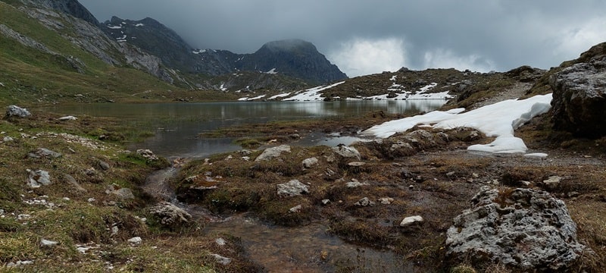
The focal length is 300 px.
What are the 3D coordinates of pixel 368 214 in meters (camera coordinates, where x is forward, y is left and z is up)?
(13.27, -2.89, -3.43)

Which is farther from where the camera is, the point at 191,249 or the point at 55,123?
the point at 55,123

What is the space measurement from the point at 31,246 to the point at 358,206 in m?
11.4

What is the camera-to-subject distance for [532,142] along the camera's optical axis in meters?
25.7

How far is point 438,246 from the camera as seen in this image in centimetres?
970

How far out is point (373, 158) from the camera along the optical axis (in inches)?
961

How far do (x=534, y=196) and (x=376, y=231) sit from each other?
5156 millimetres

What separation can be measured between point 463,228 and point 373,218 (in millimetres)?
4110

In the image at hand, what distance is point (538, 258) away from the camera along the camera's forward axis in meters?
7.41

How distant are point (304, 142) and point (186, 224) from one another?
90.0 feet

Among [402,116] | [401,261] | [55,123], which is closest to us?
[401,261]

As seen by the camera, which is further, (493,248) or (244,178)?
(244,178)

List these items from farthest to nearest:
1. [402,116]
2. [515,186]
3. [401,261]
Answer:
[402,116] > [515,186] > [401,261]

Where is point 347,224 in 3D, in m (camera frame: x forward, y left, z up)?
(12.12, -1.79, -3.56)

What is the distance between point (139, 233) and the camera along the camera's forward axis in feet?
33.6

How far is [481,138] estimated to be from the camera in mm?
30141

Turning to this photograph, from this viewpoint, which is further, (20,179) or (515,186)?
(515,186)

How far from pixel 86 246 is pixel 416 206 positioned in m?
12.2

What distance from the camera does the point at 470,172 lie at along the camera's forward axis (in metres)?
18.4

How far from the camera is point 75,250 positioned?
6.90 metres

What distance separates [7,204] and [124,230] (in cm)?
311

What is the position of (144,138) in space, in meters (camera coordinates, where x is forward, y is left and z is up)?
(39.50, 20.87, -0.25)

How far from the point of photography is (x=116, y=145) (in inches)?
1196
